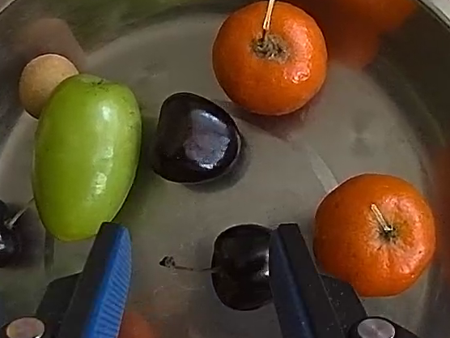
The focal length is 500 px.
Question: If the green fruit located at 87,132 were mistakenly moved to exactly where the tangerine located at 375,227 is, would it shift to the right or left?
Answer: right

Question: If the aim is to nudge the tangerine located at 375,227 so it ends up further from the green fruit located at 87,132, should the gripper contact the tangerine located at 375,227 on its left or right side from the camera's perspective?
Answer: left

